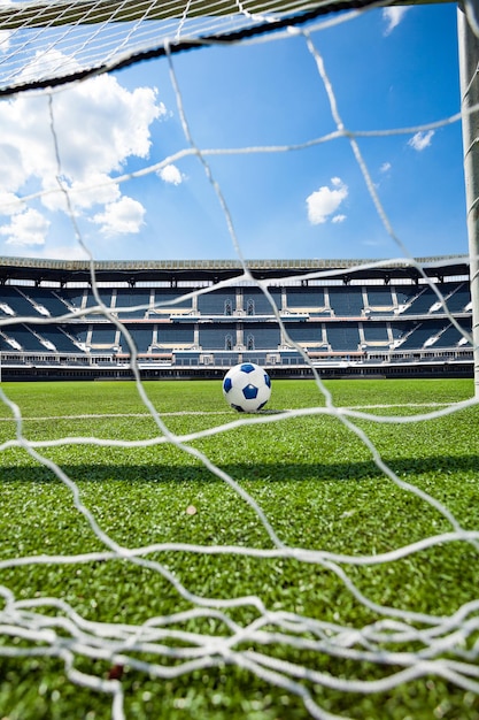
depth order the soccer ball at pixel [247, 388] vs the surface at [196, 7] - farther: the soccer ball at pixel [247, 388]
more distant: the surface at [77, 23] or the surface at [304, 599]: the surface at [77, 23]
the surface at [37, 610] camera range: 0.71 m
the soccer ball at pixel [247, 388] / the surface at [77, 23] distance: 1.45 m
